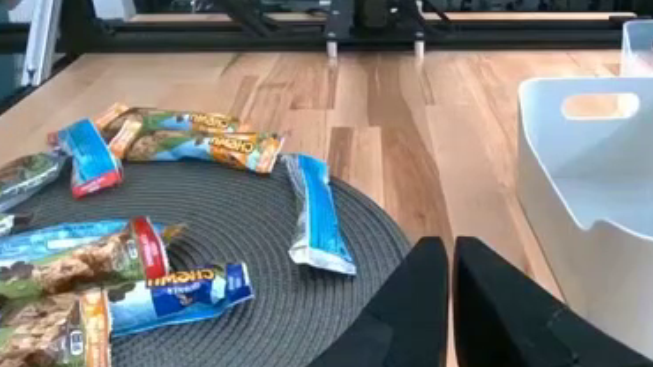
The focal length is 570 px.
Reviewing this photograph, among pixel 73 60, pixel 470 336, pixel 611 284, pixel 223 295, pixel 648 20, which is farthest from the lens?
pixel 73 60

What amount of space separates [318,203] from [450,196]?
4.06 inches

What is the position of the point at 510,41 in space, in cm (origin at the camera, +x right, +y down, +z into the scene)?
(23.7, -18.2, 70.6)

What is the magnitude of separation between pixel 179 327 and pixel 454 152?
0.856 ft

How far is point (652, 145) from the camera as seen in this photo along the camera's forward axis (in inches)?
15.68

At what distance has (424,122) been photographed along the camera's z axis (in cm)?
52.3

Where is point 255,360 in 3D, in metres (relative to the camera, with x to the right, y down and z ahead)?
(-0.034, 0.087, 0.290)

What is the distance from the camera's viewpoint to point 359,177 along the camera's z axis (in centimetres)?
44.2

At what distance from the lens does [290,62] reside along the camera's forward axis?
681mm

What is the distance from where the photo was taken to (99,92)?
0.621 metres

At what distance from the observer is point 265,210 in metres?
0.406

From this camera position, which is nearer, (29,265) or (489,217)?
(29,265)

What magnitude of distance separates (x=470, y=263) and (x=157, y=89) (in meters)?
0.579

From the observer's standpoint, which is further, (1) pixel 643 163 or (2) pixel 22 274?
(1) pixel 643 163

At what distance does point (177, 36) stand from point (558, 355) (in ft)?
2.408

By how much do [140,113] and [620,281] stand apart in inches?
15.82

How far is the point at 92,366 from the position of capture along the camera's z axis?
0.934 ft

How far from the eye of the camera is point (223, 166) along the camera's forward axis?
1.515 ft

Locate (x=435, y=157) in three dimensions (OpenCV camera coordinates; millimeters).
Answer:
(90, -21, 465)

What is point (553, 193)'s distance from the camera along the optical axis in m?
0.300

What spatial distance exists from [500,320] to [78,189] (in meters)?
0.409

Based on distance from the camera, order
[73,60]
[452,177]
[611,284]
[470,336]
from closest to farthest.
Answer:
[470,336], [611,284], [452,177], [73,60]

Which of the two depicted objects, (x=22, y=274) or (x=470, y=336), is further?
(x=22, y=274)
